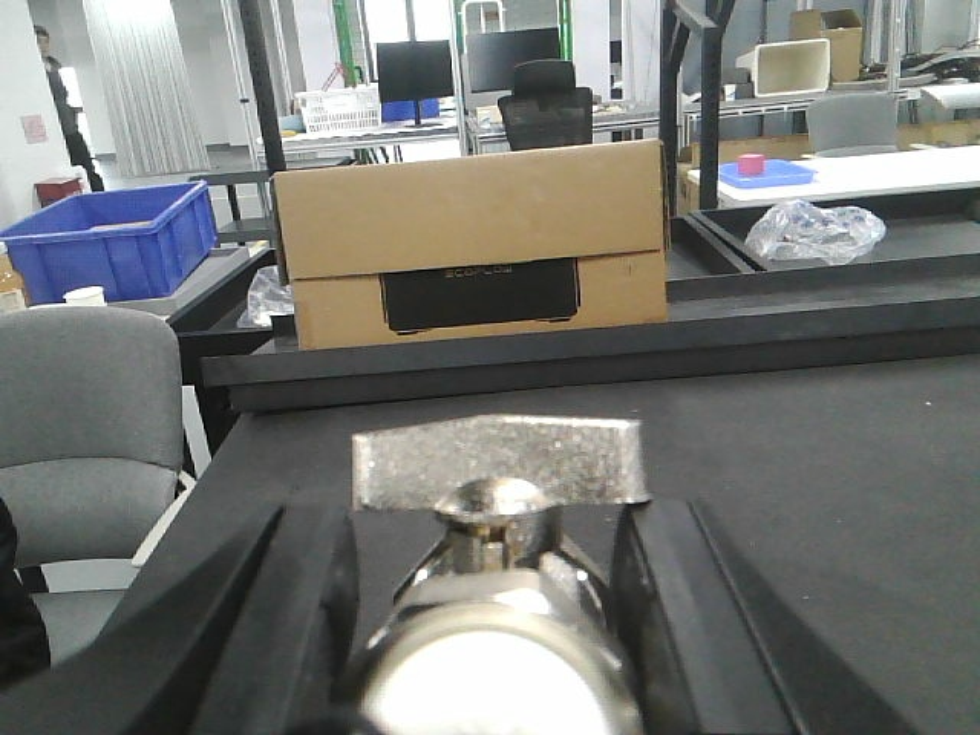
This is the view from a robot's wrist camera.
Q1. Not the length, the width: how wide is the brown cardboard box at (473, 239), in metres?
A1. 0.211 m

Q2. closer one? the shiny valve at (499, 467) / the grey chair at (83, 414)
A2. the shiny valve

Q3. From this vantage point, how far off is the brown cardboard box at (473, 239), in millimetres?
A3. 891 mm

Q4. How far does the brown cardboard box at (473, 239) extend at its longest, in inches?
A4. 18.0 in

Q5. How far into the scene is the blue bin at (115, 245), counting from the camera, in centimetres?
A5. 143.2 cm

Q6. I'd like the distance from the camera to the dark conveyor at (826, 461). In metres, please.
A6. 0.738 m

